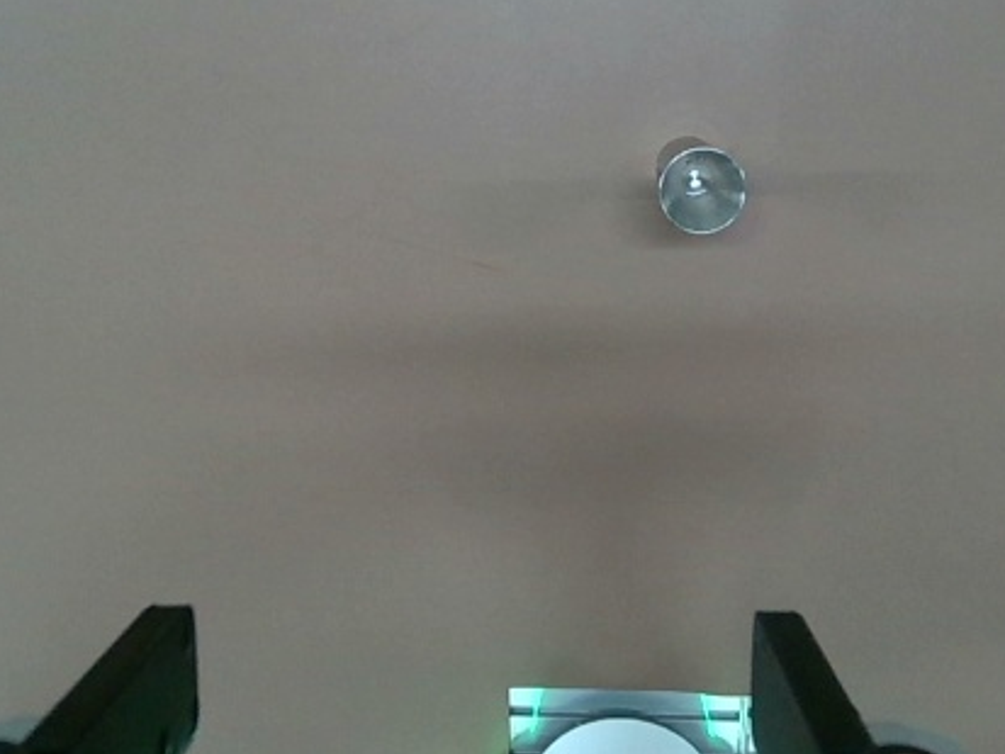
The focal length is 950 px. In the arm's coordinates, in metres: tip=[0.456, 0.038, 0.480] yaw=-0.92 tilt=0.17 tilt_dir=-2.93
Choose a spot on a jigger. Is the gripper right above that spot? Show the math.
Jigger: pixel (699, 188)
Spot straight below the gripper: (576, 186)
Error right in the picture ≈ 0.075 m
Error up in the picture ≈ 0.011 m
Picture right, in the arm's axes = (cos(yaw), sin(yaw)) = (cos(-0.92), sin(-0.92)) = (0.606, -0.796)
Picture up, in the arm's axes = (-sin(yaw), cos(yaw)) = (0.796, 0.606)
Move = error right * picture right + error up * picture up = 0.075 * (0.606, -0.796) + 0.011 * (0.796, 0.606) = (0.054, -0.053) m
Goal = tip + move = (0.456, 0.038) + (0.054, -0.053) = (0.510, -0.015) m
Length of the move = sqrt(0.054^2 + (-0.053)^2) = 0.076 m
Lined up (within 0.02 m)? 0.076 >= 0.02, so no
